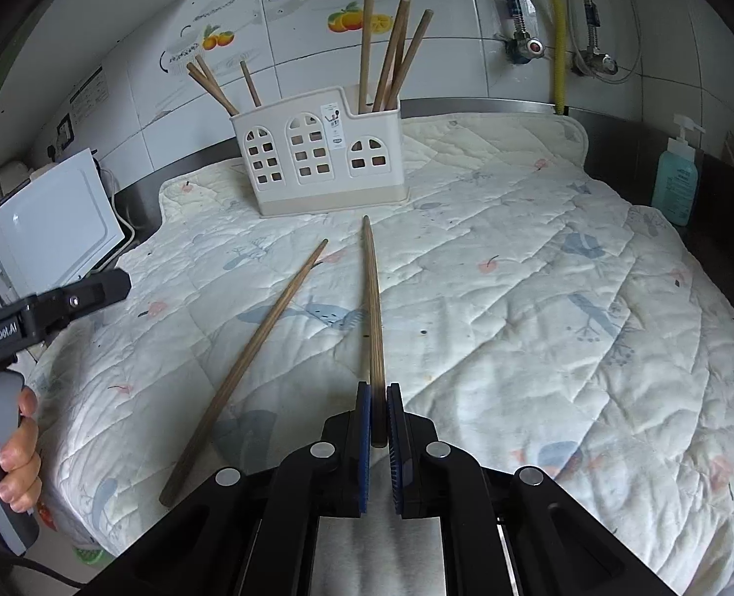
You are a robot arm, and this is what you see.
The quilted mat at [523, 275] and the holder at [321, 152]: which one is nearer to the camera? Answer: the quilted mat
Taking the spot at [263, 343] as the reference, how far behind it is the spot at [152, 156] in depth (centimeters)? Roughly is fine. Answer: about 30 cm
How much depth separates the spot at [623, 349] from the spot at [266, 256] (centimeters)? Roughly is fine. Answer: about 15 cm
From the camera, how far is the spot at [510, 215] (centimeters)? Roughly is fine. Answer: about 27 cm
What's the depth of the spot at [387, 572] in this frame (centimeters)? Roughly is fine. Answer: about 7 cm
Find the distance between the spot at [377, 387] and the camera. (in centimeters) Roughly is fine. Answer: about 13 cm
